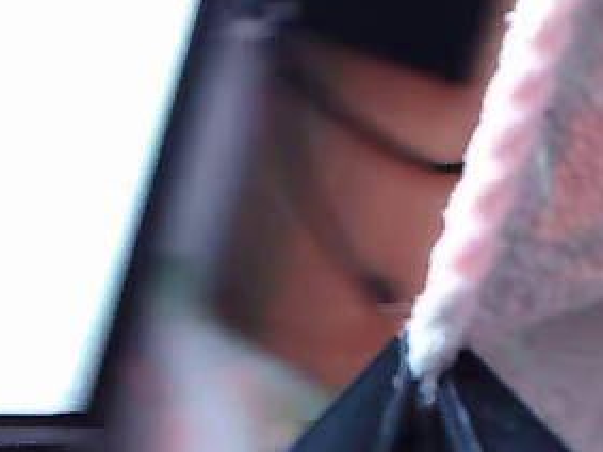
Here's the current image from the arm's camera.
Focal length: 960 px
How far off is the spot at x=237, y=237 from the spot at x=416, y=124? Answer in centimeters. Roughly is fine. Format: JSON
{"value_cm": 15}
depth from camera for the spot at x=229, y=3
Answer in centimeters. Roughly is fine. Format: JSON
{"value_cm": 38}
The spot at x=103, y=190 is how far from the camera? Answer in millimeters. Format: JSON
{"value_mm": 379}
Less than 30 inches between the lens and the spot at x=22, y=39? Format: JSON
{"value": true}
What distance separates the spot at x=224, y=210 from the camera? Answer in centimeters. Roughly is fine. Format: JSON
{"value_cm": 56}
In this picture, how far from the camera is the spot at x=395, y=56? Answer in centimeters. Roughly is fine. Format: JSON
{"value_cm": 45}
